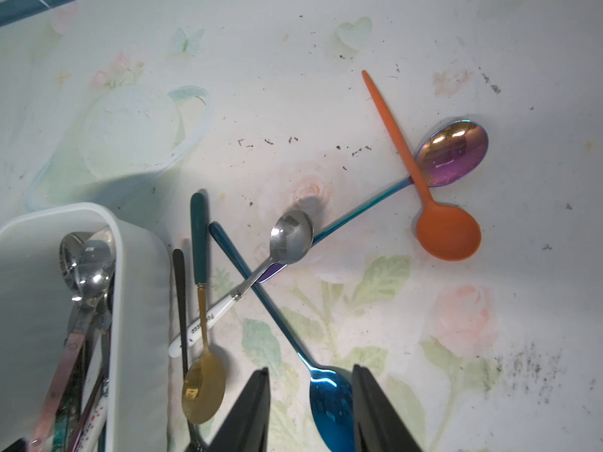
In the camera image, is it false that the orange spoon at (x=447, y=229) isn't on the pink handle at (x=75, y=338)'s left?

no

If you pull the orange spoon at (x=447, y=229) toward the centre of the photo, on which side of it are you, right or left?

left

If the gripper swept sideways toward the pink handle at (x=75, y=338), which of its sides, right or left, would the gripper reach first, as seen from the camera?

right

